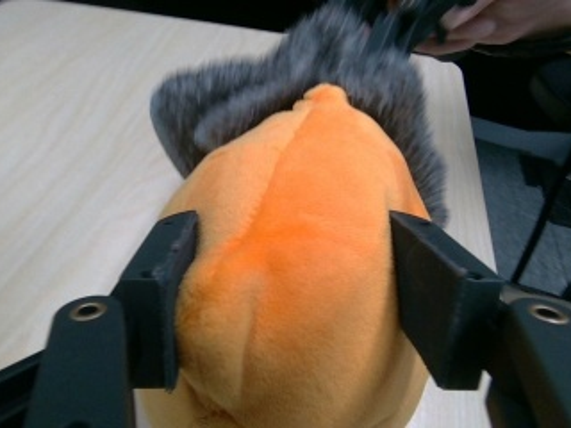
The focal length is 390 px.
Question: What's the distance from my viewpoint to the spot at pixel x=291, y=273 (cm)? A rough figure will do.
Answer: 8 centimeters

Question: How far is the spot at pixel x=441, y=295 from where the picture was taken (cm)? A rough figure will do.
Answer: 8 centimeters

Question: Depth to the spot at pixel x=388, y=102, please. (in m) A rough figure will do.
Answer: 0.14 meters

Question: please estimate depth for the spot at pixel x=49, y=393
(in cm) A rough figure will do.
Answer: 5 centimeters

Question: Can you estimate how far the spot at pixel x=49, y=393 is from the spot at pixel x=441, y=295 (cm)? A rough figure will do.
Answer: 7 centimeters

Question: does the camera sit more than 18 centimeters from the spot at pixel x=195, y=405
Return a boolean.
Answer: False

